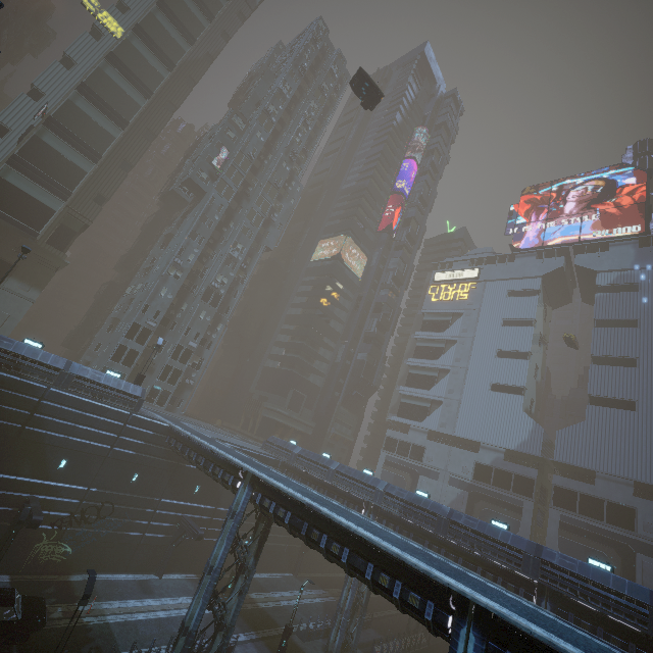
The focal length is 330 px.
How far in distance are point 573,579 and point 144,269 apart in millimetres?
57405

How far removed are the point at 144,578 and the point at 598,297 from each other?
6655 centimetres

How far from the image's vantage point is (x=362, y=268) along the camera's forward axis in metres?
74.2

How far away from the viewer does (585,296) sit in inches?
2363

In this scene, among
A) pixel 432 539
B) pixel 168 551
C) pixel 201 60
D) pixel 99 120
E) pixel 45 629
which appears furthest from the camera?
pixel 201 60

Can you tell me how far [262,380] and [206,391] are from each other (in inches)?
505

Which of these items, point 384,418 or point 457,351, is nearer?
point 457,351

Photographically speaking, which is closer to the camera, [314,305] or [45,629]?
[45,629]

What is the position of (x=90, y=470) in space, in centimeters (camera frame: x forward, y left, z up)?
(2545, 1841, -1126)

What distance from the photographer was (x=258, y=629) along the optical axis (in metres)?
26.8

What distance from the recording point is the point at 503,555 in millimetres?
22469

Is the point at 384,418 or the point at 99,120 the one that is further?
the point at 384,418

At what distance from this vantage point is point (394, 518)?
28.3 metres

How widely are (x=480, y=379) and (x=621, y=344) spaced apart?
62.6 ft

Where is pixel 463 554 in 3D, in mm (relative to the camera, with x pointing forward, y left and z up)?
(24141, -10147, -16861)

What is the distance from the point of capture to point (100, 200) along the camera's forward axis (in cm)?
4212

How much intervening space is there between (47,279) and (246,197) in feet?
94.7

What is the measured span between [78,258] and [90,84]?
50562 millimetres

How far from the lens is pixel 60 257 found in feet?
127

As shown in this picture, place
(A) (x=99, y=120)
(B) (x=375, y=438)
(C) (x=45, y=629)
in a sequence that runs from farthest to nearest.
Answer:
(B) (x=375, y=438)
(A) (x=99, y=120)
(C) (x=45, y=629)

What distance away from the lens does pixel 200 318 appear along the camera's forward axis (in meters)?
46.1

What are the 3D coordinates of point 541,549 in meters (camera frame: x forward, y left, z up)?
(21.84, -14.37, -14.92)

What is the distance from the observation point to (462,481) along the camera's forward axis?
49281mm
